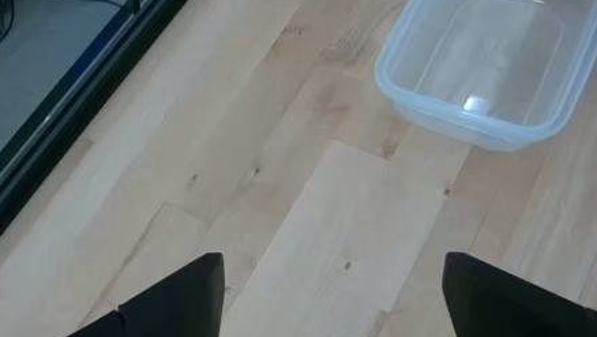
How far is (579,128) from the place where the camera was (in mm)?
305

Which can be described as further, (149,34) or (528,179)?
(149,34)

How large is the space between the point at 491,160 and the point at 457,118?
4.3 cm

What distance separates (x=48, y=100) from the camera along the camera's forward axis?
1618mm

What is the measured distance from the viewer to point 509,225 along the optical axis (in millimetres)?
284

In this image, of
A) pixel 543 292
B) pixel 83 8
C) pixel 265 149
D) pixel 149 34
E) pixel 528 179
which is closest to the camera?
pixel 543 292

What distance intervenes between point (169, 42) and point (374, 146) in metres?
0.222

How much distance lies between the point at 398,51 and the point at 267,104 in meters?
0.112

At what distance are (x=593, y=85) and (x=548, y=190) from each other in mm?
92

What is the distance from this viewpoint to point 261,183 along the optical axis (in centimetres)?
33.2

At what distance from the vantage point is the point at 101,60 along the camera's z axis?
1.315 ft

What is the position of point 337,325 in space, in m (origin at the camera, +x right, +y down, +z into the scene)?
(0.025, 0.100, 0.274)

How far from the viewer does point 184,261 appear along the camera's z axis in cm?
31.4

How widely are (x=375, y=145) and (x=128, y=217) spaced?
0.197 m

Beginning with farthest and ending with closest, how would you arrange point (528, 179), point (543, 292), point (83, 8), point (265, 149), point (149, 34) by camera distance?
1. point (83, 8)
2. point (149, 34)
3. point (265, 149)
4. point (528, 179)
5. point (543, 292)

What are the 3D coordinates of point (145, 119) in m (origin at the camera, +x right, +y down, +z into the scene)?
(-0.132, -0.042, 0.382)

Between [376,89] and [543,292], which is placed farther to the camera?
[376,89]

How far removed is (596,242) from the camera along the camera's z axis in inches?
10.58

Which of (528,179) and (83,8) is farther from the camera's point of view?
(83,8)

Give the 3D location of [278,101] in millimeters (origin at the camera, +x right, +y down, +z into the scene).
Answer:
(-16, -54, 364)

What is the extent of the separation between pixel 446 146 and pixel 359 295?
12.4 cm

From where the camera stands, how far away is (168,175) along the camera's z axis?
13.82 inches

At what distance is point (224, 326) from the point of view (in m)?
0.287
